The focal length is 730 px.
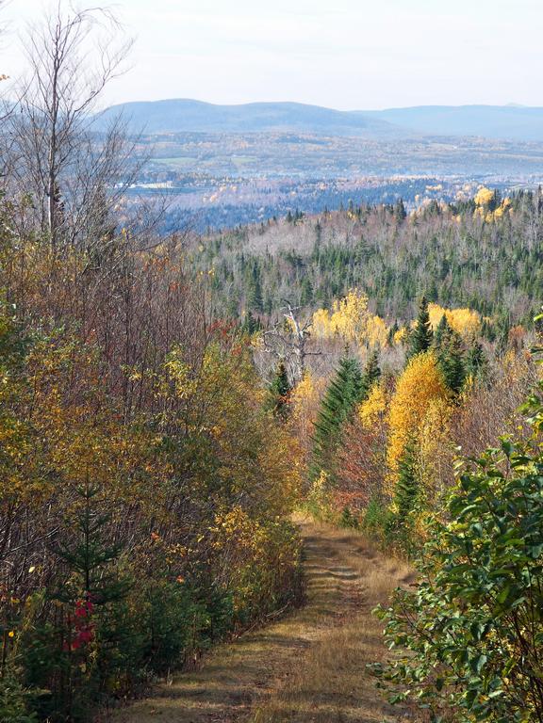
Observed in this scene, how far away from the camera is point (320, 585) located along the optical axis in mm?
25312

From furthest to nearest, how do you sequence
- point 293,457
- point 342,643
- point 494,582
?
point 293,457
point 342,643
point 494,582

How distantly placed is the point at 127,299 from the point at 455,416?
2418 centimetres

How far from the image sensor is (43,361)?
986 centimetres

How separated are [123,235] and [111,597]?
422 inches

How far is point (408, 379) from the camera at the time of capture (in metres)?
39.5

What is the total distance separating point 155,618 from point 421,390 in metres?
29.3

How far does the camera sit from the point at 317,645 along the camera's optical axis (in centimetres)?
1594

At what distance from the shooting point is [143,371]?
1683 centimetres

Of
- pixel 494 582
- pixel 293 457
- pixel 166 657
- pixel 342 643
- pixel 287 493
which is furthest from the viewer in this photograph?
pixel 293 457

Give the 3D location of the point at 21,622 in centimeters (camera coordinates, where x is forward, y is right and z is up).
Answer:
(841, -288, -301)

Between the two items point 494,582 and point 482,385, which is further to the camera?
point 482,385

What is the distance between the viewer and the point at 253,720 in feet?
35.2

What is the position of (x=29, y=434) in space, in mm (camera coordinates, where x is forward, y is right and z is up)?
(9422, -3122, -943)

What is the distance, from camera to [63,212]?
19250mm

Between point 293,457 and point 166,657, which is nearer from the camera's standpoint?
point 166,657

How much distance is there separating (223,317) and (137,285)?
5.32 metres

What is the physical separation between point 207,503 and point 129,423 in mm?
4371

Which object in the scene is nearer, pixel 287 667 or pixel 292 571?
pixel 287 667

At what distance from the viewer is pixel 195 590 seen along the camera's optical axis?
49.3 feet

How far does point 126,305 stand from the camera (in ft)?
57.5

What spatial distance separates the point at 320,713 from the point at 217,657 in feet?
10.6

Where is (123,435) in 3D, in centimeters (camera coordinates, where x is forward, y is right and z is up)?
(1225, -248, -124)
